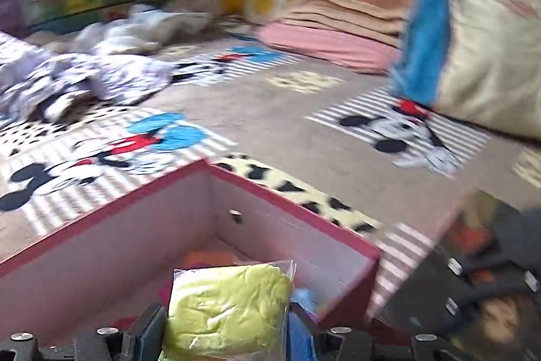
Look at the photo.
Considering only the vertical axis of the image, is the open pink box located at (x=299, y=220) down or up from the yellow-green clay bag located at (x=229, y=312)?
up

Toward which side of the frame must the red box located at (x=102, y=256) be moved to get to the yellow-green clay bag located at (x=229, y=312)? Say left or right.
right

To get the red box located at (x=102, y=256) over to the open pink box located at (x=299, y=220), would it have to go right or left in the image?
right

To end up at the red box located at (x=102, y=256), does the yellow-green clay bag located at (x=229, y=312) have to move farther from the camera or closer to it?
farther

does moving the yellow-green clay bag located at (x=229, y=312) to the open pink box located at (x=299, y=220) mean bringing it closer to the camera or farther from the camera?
farther

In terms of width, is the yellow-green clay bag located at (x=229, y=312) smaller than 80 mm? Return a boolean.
true

